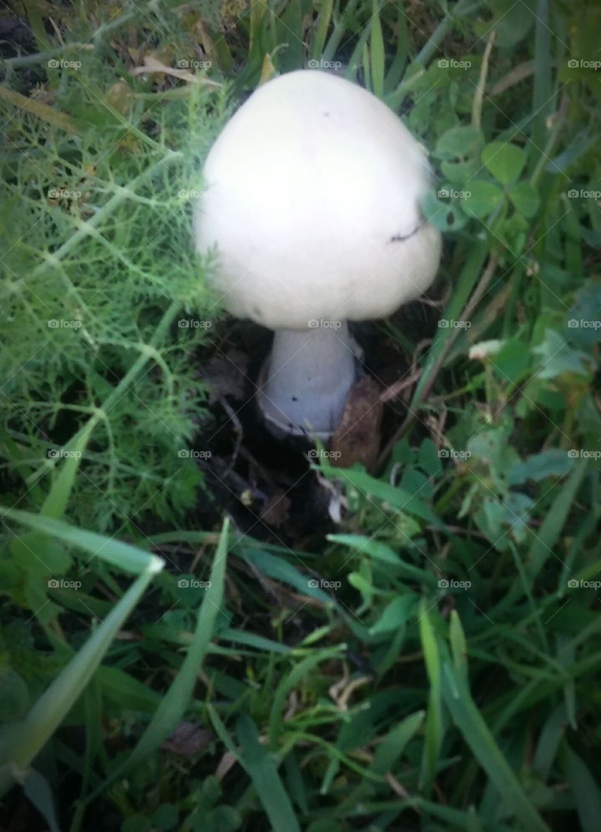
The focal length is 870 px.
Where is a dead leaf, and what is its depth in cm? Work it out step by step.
Position in the image: (359, 426)
Edge pixels: (347, 467), (371, 377)
Size in pixels = √((371 - 347)² + (467 - 377)²) = 93 px
True size ≈ 2.6 cm
Distance from the camera = focal length × true size / size in pixels = 870 × 2.6 / 93 = 24.3 cm
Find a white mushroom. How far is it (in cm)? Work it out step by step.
Position in the image: (314, 232)
Edge pixels: (312, 431), (319, 73)
Size in pixels = √((319 - 312)² + (431 - 73)²) = 358 px
True size ≈ 8.3 cm
Distance from the camera = focal length × true size / size in pixels = 870 × 8.3 / 358 = 20.2 cm
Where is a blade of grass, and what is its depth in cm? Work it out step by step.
Position in the image: (433, 701)
Edge pixels: (423, 598), (430, 791)
Size in pixels = √((430 - 423)² + (791 - 598)²) = 193 px
True size ≈ 3.9 cm
Distance from the camera = focal length × true size / size in pixels = 870 × 3.9 / 193 = 17.6 cm
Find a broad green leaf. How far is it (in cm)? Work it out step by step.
Position in the image: (541, 466)
Edge pixels: (509, 477), (571, 457)
Size in pixels = √((571 - 509)² + (477 - 457)²) = 65 px
True size ≈ 1.4 cm
Distance from the camera = focal length × true size / size in pixels = 870 × 1.4 / 65 = 18.7 cm
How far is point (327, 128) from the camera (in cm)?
19.7
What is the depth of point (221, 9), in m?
0.259
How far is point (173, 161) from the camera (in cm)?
21.9
